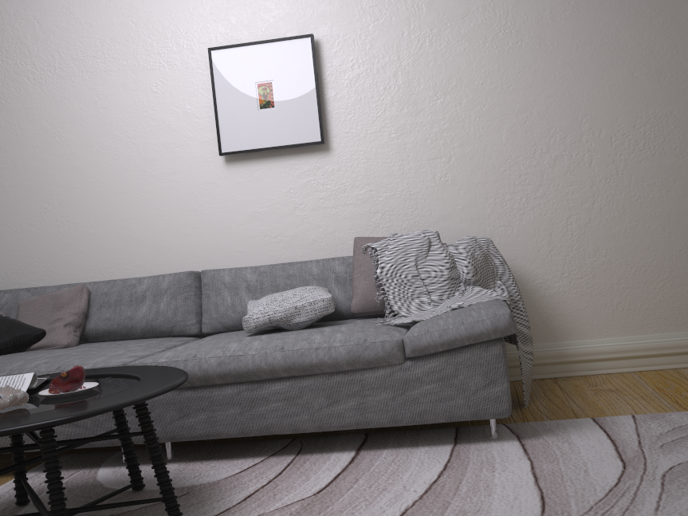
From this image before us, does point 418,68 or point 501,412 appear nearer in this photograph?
point 501,412

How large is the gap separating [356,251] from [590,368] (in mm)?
1368

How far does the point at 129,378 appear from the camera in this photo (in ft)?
7.76

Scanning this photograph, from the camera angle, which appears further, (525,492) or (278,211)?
(278,211)

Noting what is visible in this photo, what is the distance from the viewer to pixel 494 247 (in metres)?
3.37

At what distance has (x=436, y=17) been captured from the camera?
12.1 feet

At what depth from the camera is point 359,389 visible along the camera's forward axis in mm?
2640

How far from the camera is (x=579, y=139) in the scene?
140 inches

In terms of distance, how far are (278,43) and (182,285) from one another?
4.46 feet

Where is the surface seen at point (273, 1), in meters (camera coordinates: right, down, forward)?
(-0.38, -1.37, 3.83)

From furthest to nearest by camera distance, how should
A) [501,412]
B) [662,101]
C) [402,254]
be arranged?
[662,101], [402,254], [501,412]

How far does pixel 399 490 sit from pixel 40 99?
3114mm

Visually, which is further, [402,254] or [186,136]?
[186,136]

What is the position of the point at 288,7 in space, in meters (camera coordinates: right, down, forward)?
(-0.29, -1.34, 3.82)

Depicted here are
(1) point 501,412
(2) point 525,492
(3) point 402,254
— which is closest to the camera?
(2) point 525,492

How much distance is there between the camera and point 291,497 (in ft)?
7.44

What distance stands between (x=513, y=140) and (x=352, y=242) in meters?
1.00

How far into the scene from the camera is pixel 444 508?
2.02 m

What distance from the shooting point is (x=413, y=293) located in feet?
10.5

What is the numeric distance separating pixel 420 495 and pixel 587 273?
1.88 m

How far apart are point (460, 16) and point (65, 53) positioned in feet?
7.19

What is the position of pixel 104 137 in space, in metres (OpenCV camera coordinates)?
(-1.33, -0.67, 4.03)

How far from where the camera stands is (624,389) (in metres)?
3.20
